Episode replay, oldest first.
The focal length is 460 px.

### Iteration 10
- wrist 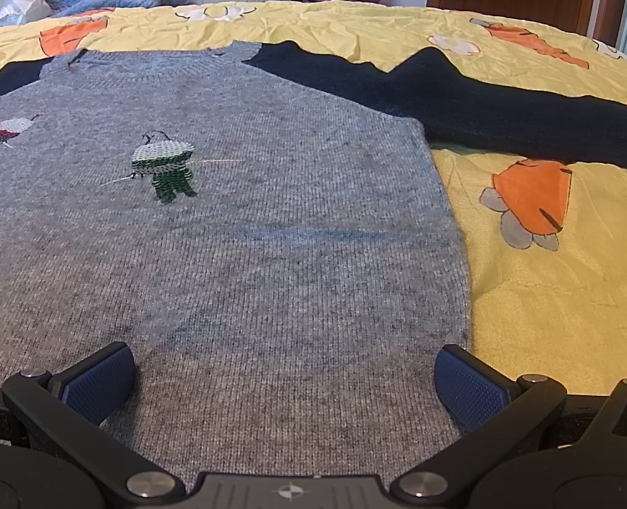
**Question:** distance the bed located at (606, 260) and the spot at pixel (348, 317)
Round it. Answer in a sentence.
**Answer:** The Euclidean distance from the bed located at (606, 260) to the spot at pixel (348, 317) measures 14 centimetres.


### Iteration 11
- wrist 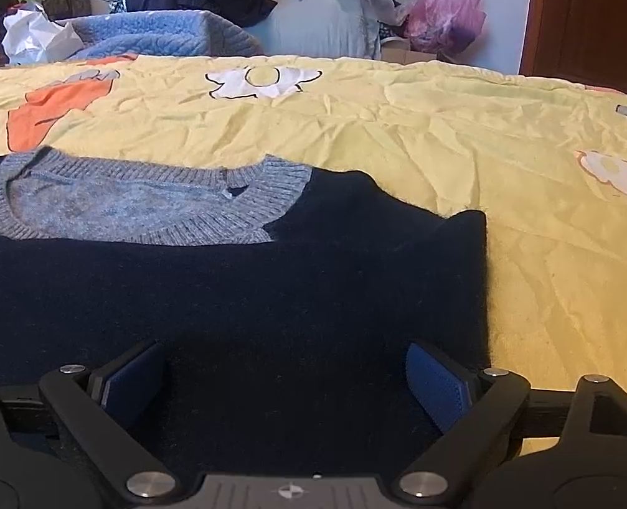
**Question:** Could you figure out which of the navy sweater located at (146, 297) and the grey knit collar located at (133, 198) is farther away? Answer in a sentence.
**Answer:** Of the pair the navy sweater located at (146, 297) and the grey knit collar located at (133, 198), the one farther out is the grey knit collar.

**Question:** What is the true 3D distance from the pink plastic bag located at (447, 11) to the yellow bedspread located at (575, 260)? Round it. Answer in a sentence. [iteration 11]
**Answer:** Between the pink plastic bag located at (447, 11) and the yellow bedspread located at (575, 260), the distance is 168 centimetres.

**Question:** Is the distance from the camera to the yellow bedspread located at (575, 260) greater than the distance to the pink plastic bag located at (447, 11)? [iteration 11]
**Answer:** no

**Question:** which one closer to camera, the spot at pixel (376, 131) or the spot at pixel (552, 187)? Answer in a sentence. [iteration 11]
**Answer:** The nearer to the camera, of the spot at pixel (376, 131) and the spot at pixel (552, 187), is the spot at pixel (552, 187).

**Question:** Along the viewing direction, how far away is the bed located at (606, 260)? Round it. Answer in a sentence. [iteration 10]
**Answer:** Along the camera's viewing axis, the bed located at (606, 260) is 19 centimetres out.

